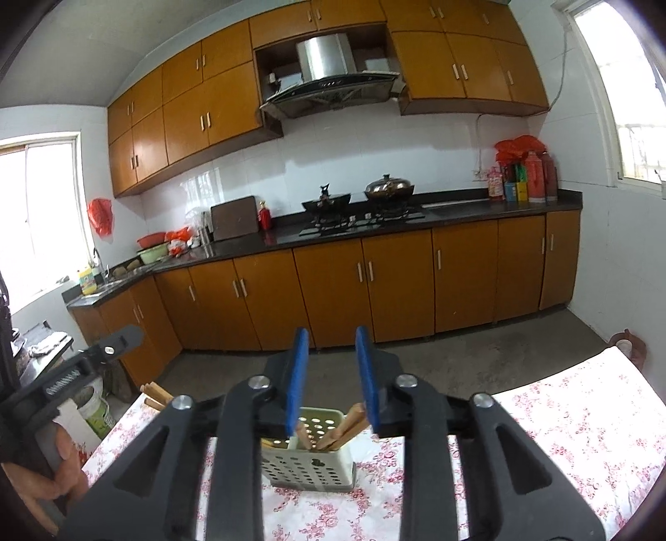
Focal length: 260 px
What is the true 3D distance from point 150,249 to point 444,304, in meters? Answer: 2.269
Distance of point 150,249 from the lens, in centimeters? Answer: 178.0
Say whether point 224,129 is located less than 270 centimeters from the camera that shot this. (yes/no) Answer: Yes
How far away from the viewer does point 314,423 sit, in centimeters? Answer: 27.0
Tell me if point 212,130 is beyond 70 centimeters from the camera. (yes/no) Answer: Yes
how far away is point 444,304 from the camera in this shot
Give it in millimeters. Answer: 1378
